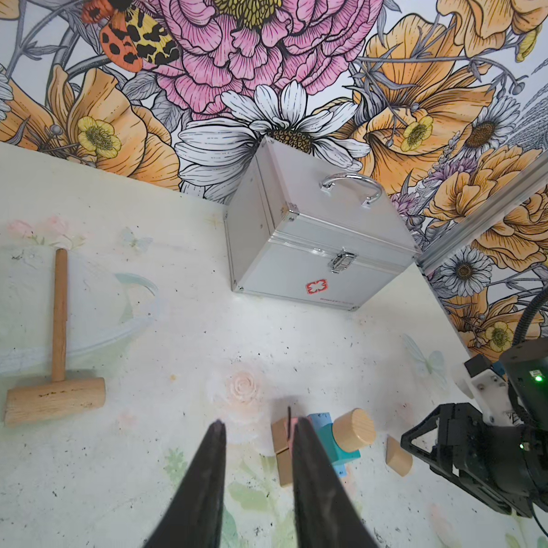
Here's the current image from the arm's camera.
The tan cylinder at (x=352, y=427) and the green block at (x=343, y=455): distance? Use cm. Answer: About 3.3 cm.
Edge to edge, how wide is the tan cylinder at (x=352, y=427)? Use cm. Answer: I'd put it at 3.8 cm.
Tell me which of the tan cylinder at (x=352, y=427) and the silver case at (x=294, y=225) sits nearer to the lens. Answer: The tan cylinder, I think.
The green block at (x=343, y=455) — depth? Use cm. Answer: Close to 28.9 cm.
